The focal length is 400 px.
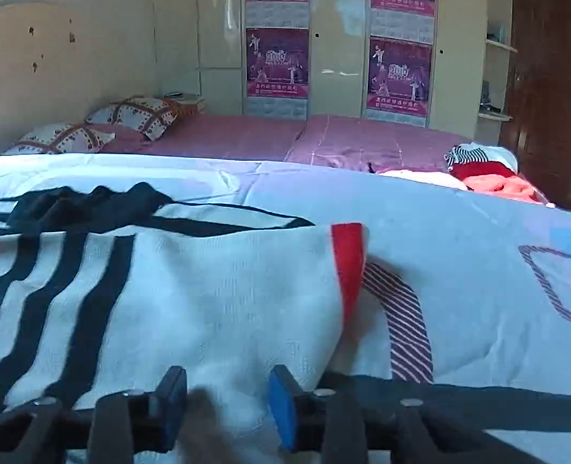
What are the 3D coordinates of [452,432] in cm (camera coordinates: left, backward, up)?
(-3.8, -7.4, -4.1)

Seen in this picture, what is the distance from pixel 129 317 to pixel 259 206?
16.7 cm

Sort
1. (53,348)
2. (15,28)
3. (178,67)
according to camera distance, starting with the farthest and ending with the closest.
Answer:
1. (178,67)
2. (15,28)
3. (53,348)

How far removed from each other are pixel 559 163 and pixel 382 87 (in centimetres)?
172.6

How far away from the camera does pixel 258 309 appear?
0.195 m

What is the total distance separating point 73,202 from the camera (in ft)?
1.017

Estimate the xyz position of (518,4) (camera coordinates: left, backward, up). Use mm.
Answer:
(-1744, -2226, 1696)

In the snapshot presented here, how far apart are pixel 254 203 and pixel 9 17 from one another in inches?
56.98

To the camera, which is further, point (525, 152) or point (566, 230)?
point (525, 152)

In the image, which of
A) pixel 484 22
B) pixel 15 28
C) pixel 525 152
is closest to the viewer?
pixel 15 28

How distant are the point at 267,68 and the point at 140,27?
0.811 meters

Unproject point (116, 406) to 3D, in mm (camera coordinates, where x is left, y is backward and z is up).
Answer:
(38, -80, -39)

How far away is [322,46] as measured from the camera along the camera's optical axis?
2248 millimetres

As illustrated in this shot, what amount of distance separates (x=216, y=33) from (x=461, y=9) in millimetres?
1506

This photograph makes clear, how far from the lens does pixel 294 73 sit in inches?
92.35

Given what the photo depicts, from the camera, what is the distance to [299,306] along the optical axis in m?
0.198

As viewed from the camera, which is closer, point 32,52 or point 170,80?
point 32,52

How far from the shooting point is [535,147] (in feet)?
8.891

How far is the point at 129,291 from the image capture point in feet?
0.680

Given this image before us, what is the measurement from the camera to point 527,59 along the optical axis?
2.421m

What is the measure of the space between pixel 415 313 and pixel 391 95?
2.356 meters

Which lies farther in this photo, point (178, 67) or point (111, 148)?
point (178, 67)

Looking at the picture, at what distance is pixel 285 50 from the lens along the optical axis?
7.502ft
